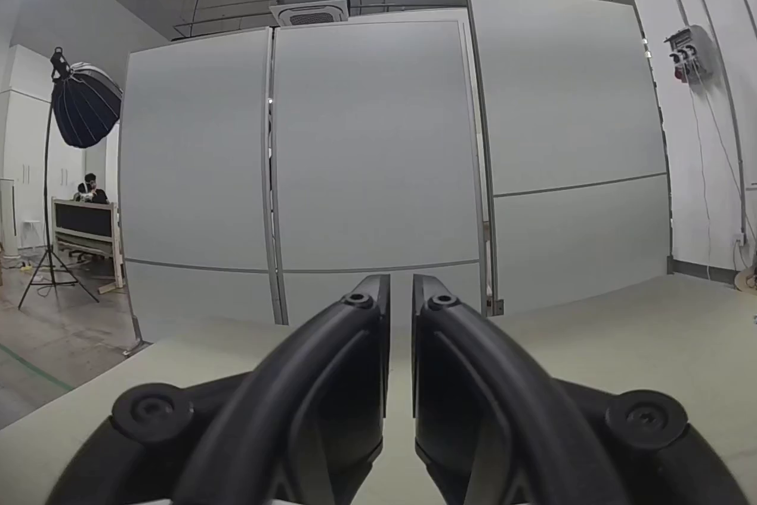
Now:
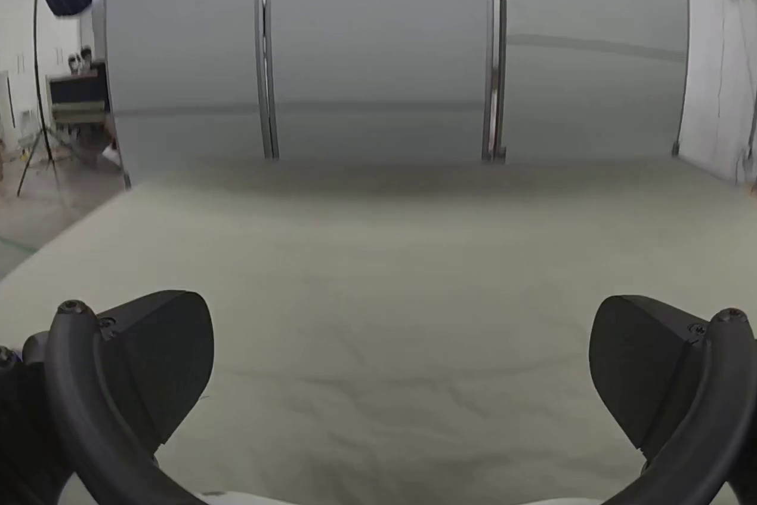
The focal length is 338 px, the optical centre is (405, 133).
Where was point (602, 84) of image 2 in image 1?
[588, 216]
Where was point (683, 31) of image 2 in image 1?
[659, 145]
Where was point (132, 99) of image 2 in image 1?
[143, 248]
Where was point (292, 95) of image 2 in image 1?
[298, 257]
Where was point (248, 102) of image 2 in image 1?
[257, 266]
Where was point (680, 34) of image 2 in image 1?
[657, 149]
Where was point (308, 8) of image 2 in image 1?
[310, 176]
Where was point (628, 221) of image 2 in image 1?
[613, 351]
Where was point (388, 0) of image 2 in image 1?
[383, 168]
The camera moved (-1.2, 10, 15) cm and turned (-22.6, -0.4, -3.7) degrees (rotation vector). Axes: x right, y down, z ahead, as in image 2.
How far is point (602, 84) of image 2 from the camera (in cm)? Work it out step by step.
Same point in image 1: (588, 216)
Lens distortion: too large to triangulate
Estimated depth ~ 146.9 cm
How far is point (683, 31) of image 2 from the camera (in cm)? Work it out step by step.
Same point in image 1: (659, 145)
Lens distortion: too large to triangulate
Estimated depth ~ 143.3 cm
